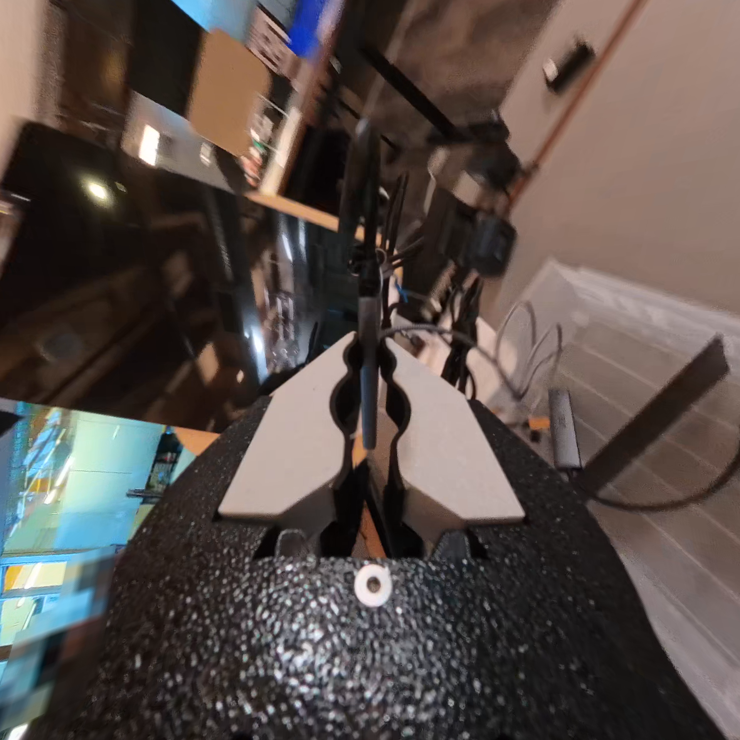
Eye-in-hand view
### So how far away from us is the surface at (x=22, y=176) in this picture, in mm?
Approximately 333 millimeters.

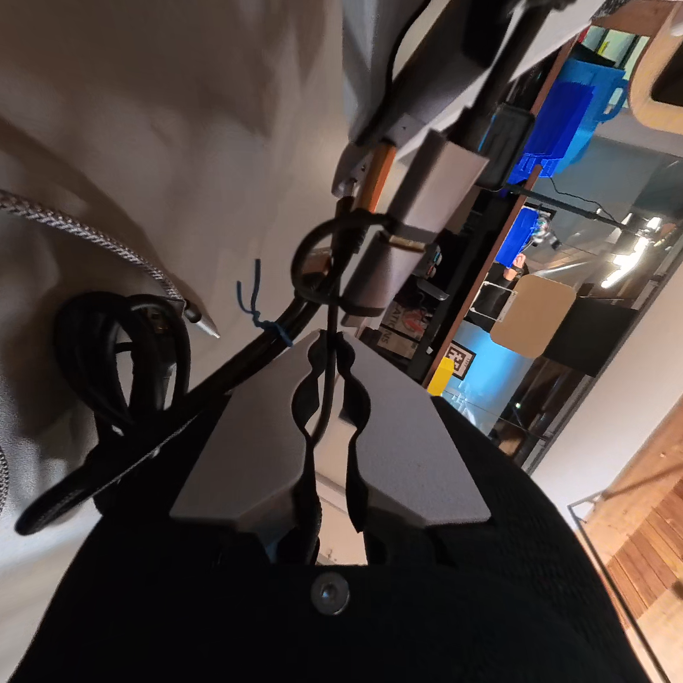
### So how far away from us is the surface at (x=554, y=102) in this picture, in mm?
Approximately 1496 millimeters.

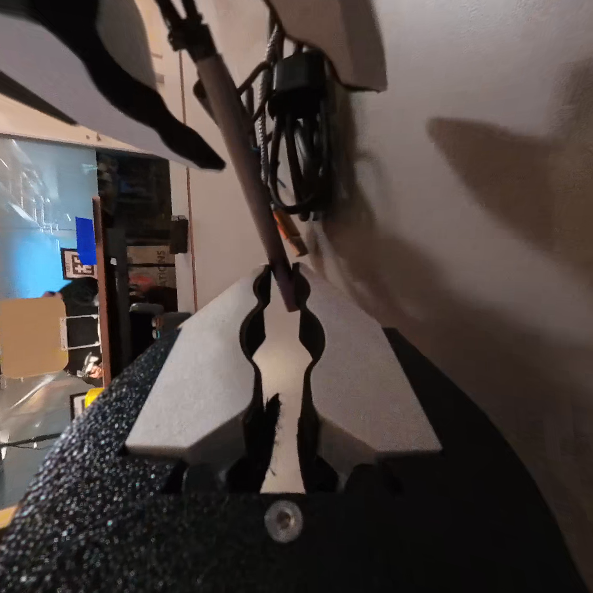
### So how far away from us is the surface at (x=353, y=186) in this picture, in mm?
Approximately 161 millimeters.

